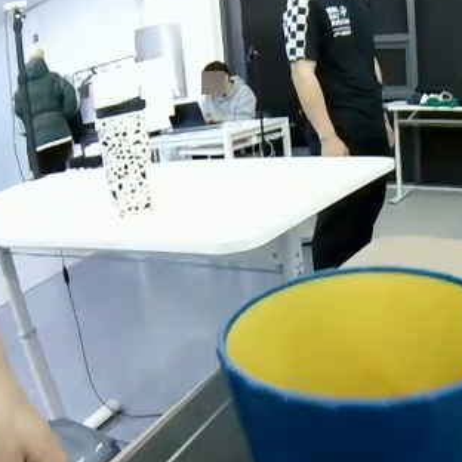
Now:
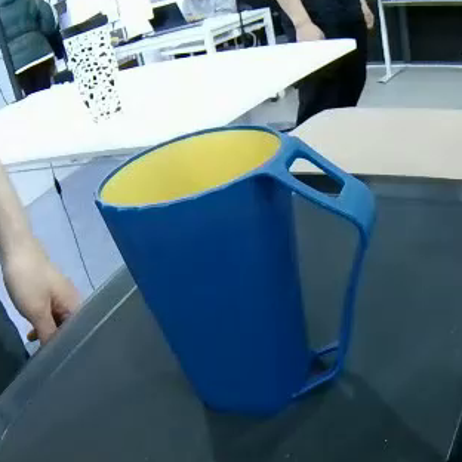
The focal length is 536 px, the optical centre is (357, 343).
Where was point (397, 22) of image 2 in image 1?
[410, 142]
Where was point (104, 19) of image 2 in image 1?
[142, 104]
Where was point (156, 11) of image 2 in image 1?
[177, 108]
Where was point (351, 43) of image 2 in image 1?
[390, 162]
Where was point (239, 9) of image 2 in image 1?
[258, 115]
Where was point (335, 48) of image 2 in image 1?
[374, 166]
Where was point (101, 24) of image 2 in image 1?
[139, 108]
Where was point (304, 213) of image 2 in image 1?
hidden
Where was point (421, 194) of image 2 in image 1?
out of view
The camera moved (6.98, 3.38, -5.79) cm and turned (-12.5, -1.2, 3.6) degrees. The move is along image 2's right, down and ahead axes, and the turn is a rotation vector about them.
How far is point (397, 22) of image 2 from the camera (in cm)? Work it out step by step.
Match in image 1: (410, 142)
Lens distortion: too large to triangulate
Depth by eye ≈ 364.7 cm
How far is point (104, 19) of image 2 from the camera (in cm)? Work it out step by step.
Match in image 1: (142, 104)
Lens distortion: too large to triangulate
Depth by eye ≈ 68.9 cm
